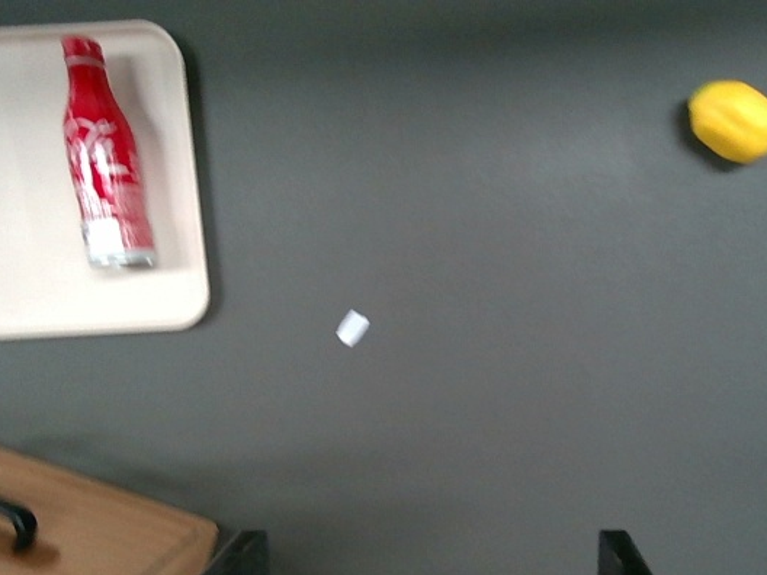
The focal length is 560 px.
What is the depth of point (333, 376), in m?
0.533
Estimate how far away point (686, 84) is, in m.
0.505
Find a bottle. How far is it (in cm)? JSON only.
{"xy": [99, 137], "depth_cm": 46.4}
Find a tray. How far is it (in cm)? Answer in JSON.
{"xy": [47, 294], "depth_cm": 52.3}
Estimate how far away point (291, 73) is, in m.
0.502
